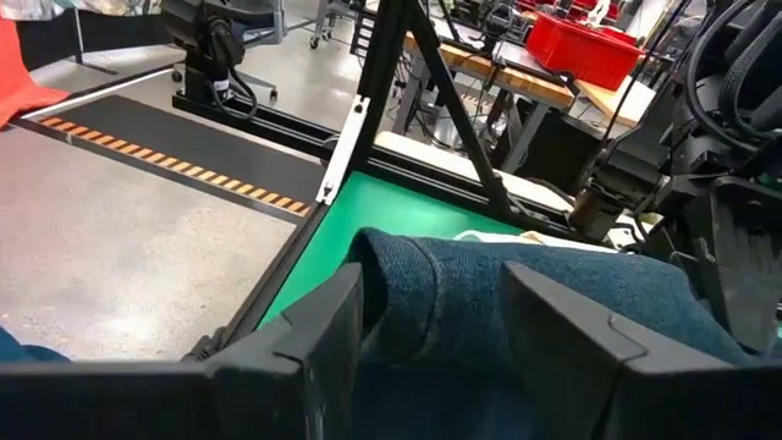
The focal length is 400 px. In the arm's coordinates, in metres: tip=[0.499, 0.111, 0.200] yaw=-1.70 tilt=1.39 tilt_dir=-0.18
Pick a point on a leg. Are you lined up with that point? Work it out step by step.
Leg: at (420, 275)
Going straight down, the gripper lands at: (410, 330)
Gap right in the image ~ 0.008 m
Gap up in the image ~ 0.036 m
Image right, in the arm's axes = (cos(yaw), sin(yaw)) = (cos(-1.70), sin(-1.70)) = (-0.129, -0.992)
Image up, in the arm's axes = (-sin(yaw), cos(yaw)) = (0.992, -0.129)
Move = gap right * image right + gap up * image up = 0.008 * (-0.129, -0.992) + 0.036 * (0.992, -0.129) = (0.035, -0.013) m
New position = tip + move = (0.499, 0.111) + (0.035, -0.013) = (0.534, 0.098) m
Length of the move = sqrt(0.035**2 + (-0.013)**2) = 0.037 m
Lined up (within 0.02 m)? 0.037 >= 0.02, so no
